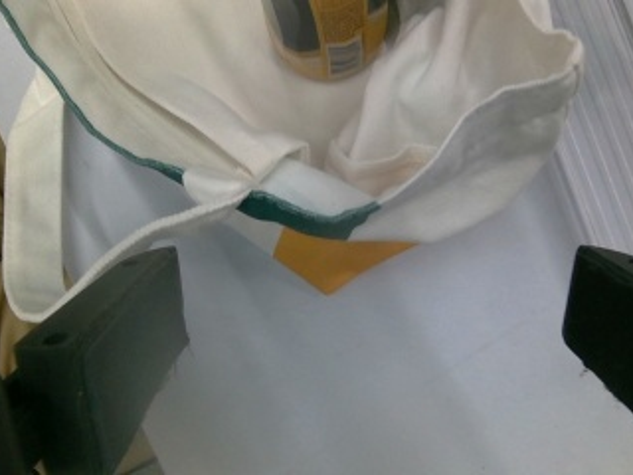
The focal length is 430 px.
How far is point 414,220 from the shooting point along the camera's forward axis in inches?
6.65

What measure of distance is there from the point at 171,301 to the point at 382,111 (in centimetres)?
12.9

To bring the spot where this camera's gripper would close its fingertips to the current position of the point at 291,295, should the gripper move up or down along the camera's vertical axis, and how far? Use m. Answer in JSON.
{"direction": "down", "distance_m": 0.025}

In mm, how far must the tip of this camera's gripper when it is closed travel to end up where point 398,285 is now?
124

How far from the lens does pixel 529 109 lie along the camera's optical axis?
0.136 meters

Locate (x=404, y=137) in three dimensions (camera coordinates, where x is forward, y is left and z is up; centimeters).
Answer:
(18.9, -3.9, 4.4)

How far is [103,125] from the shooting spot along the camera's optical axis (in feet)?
0.493

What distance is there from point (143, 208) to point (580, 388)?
25.8 centimetres

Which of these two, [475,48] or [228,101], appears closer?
[475,48]

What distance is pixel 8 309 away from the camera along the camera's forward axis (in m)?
0.328

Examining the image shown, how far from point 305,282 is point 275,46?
0.398 ft

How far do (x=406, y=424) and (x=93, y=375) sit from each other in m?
0.207

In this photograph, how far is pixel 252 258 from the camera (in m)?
0.235

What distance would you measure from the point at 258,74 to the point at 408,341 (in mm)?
164

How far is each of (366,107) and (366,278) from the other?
0.301 feet

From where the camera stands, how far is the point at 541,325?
0.227m

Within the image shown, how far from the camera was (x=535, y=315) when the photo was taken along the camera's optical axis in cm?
22.7

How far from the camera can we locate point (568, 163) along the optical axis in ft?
0.729

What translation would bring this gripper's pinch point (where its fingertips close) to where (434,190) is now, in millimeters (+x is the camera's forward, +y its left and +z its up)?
(51, -32, 24)

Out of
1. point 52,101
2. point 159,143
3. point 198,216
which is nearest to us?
point 198,216

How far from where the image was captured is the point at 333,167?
190 mm

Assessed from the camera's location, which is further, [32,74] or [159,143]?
[32,74]

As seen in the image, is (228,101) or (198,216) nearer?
(198,216)

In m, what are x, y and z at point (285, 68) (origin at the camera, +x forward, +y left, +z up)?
(0.228, 0.016, 0.090)

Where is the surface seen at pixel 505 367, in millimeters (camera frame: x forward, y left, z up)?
(229, -103, -71)

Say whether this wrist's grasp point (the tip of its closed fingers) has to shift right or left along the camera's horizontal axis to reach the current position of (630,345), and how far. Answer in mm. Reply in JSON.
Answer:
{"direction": "right", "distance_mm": 44}

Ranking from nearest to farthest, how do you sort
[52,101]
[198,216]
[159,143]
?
[198,216] < [159,143] < [52,101]
